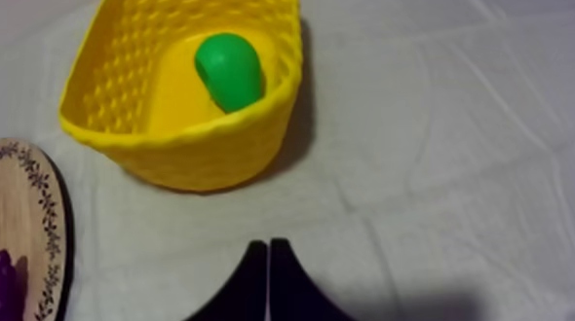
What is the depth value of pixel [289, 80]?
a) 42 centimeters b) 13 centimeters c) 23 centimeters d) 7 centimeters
c
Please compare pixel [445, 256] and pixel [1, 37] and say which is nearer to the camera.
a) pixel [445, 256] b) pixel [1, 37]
a
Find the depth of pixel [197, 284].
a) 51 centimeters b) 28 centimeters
b
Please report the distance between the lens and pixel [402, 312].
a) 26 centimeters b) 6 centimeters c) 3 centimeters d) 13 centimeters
a
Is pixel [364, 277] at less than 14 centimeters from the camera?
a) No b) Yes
a
